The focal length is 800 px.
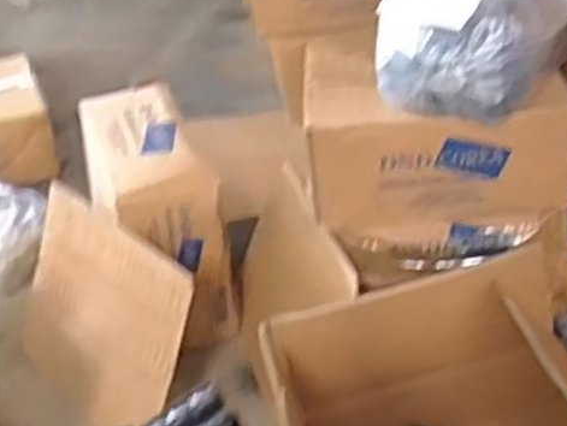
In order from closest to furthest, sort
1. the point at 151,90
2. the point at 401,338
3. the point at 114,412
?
the point at 401,338 → the point at 114,412 → the point at 151,90

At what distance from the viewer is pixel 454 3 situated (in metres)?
0.879

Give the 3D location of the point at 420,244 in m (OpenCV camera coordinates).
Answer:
(0.175, 0.040, 1.008)

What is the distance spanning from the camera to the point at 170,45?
2.214m

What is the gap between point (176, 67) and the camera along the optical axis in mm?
2064

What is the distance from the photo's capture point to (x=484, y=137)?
2.998 ft

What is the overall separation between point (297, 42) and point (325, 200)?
1.058 ft

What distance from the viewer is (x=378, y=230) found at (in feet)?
3.277

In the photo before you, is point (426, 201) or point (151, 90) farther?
point (151, 90)

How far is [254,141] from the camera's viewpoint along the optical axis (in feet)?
4.317

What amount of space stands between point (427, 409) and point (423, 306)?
12.5 centimetres

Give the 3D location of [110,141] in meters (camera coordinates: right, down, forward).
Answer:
(-0.244, -0.103, 1.180)

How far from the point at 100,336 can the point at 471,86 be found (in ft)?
1.974

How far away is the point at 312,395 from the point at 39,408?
44.1 centimetres

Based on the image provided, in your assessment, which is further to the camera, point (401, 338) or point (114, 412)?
point (114, 412)

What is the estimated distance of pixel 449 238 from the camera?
3.273ft

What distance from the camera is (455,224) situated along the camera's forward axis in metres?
0.993

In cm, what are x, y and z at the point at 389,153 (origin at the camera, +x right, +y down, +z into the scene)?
(12.6, -7.0, 93.7)

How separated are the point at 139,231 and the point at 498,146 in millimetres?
470

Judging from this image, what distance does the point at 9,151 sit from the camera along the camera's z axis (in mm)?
1542

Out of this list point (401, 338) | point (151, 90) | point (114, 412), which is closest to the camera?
point (401, 338)

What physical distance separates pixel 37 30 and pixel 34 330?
1.404 meters
